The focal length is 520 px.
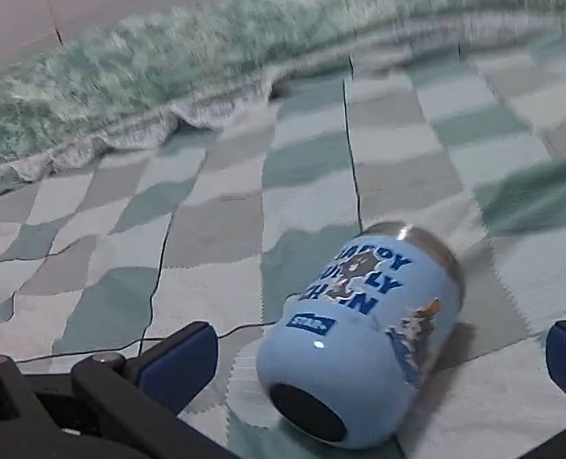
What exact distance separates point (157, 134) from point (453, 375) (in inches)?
26.00

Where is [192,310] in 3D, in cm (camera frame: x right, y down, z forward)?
(-7.4, 6.5, 41.2)

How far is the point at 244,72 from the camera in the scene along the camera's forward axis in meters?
0.86

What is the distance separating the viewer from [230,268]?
0.45 m

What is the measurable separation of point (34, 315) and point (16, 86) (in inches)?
29.51

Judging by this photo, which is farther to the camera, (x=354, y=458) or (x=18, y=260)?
(x=18, y=260)

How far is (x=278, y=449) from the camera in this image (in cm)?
26.5

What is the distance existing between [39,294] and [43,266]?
2.68 inches

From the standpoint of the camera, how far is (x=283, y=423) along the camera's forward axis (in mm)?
281

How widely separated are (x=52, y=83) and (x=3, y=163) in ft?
0.69

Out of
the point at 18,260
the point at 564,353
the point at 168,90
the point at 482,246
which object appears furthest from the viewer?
the point at 168,90

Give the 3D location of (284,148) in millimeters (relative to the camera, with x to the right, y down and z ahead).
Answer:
(1, -99, 629)

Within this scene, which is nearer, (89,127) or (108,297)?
(108,297)

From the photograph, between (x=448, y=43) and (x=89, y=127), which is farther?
(x=89, y=127)

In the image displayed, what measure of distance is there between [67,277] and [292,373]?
1.233 feet

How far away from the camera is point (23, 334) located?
18.08 inches

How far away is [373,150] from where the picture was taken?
56.2 centimetres

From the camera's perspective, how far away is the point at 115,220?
2.016 ft

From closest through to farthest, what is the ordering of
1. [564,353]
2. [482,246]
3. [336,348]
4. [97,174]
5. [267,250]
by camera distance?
[564,353] → [336,348] → [482,246] → [267,250] → [97,174]

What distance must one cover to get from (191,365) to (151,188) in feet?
1.84

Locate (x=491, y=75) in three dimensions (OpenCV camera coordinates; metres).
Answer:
(0.289, -0.218, 0.666)

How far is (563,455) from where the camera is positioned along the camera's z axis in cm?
5.7

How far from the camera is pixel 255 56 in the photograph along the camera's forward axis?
86.1 centimetres
